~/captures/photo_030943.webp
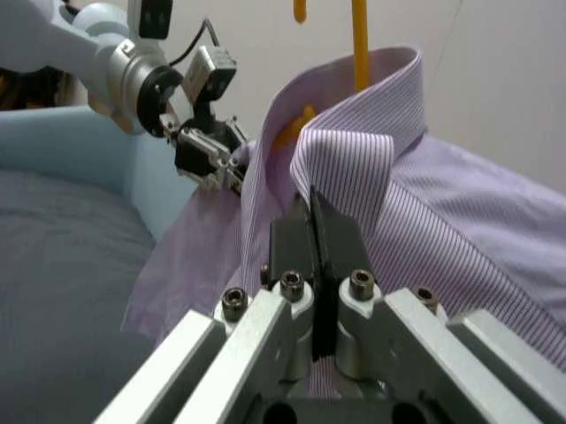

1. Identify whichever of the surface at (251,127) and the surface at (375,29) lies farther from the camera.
surface at (251,127)
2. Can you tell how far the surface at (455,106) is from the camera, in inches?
24.0
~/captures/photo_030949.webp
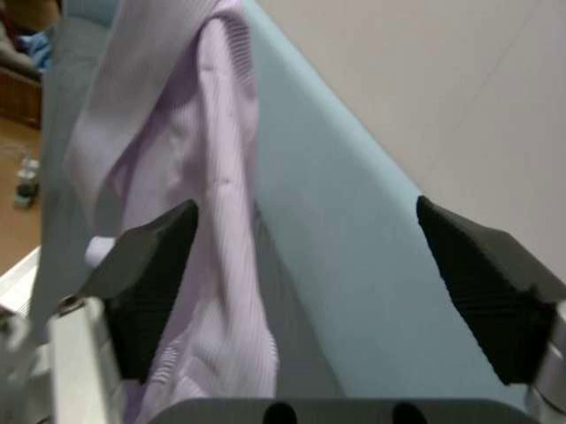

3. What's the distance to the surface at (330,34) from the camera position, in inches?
34.5
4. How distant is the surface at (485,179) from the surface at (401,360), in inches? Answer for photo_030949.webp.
13.0
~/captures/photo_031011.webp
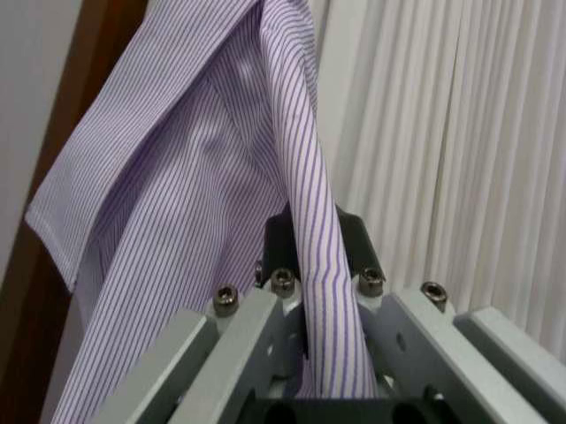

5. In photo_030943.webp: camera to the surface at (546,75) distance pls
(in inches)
20.5
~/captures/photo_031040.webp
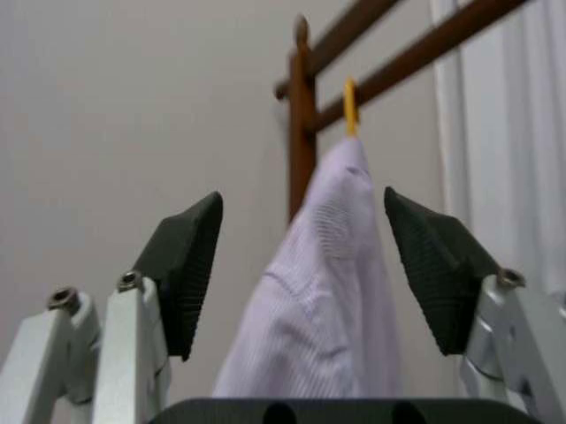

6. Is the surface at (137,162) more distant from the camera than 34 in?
No
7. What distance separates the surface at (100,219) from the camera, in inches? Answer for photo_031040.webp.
15.9
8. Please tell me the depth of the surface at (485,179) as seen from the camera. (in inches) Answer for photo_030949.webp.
22.0
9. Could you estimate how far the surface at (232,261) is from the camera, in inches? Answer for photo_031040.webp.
18.1
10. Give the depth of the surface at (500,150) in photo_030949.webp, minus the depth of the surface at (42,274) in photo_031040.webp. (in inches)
6.7
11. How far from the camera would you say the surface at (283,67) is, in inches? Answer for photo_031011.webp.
5.1
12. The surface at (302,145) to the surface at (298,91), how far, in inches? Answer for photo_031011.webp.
0.9
